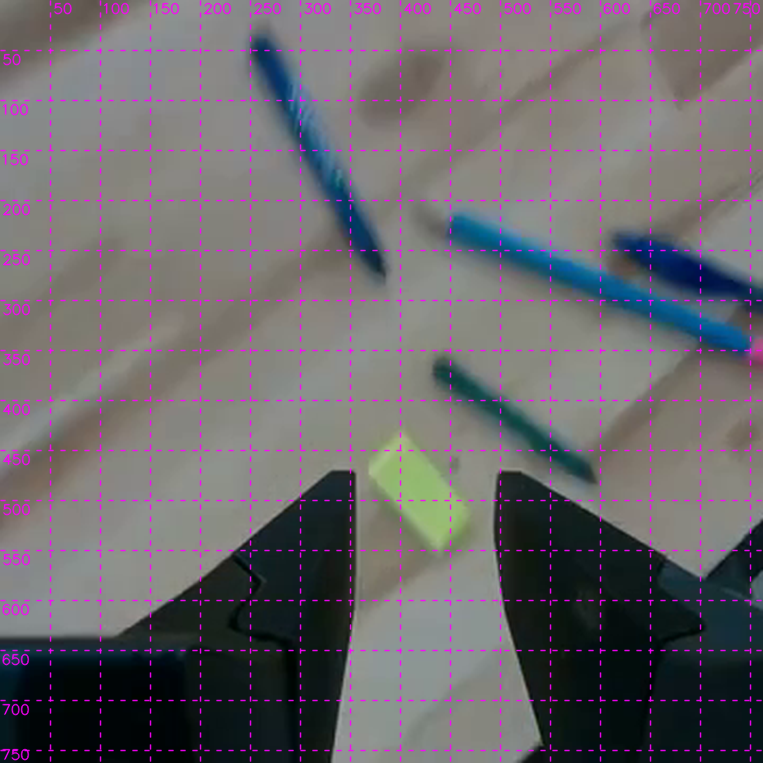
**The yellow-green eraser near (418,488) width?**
About 2.3 cm.

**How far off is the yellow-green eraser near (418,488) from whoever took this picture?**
About 26.0 cm.

